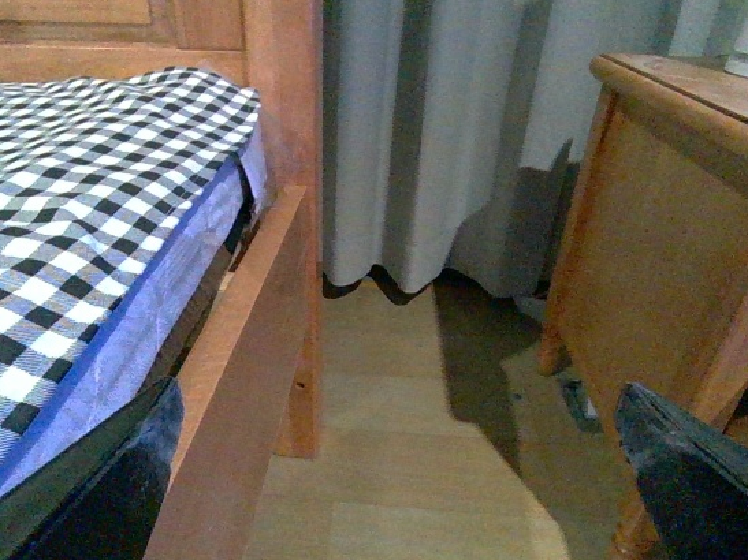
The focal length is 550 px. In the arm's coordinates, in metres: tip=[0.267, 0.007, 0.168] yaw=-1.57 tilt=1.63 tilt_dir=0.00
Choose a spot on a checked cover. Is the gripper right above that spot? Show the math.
Checked cover: pixel (36, 253)
Where the gripper would land: below the picture
Error right in the picture ≈ -0.136 m
Error up in the picture ≈ 0.126 m
Picture right, in the arm's axes = (cos(yaw), sin(yaw)) = (cos(-1.57), sin(-1.57)) = (0.001, -1.000)
Picture up, in the arm's axes = (-sin(yaw), cos(yaw)) = (1.000, 0.001)
Move = error right · picture right + error up · picture up = -0.136 · (0.001, -1.000) + 0.126 · (1.000, 0.001) = (0.126, 0.136) m
New position = tip + move = (0.267, 0.007) + (0.126, 0.136) = (0.393, 0.143) m
Distance to move = √(0.126² + 0.136²) = 0.185 m
Lined up (within 0.02 m)? 0.185 ≥ 0.02, so no
